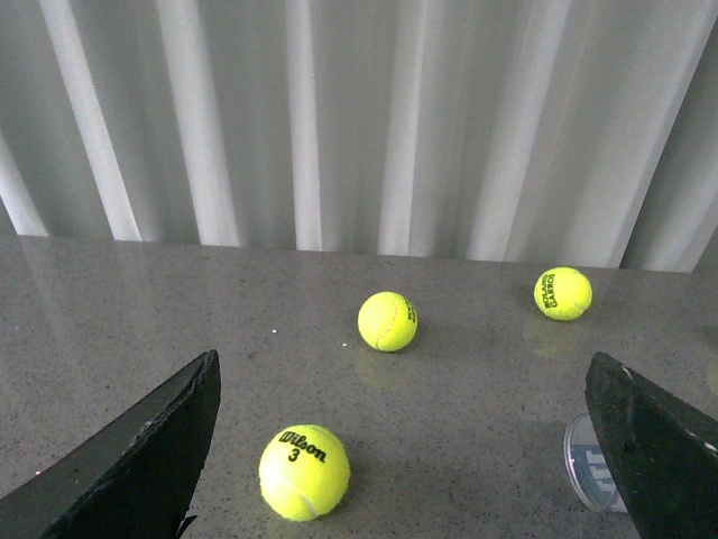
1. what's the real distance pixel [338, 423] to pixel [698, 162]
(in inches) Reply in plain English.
The 3D distance between pixel [338, 423] and pixel [698, 162] comes to 24.3 in.
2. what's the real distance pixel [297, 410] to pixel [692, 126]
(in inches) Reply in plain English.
The 3D distance between pixel [297, 410] and pixel [692, 126] comes to 25.3 in.
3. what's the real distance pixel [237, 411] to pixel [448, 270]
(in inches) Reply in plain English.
The 3D distance between pixel [237, 411] and pixel [448, 270] comes to 15.2 in.
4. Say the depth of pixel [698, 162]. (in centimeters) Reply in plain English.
The distance from the camera to pixel [698, 162] is 62.7 cm.
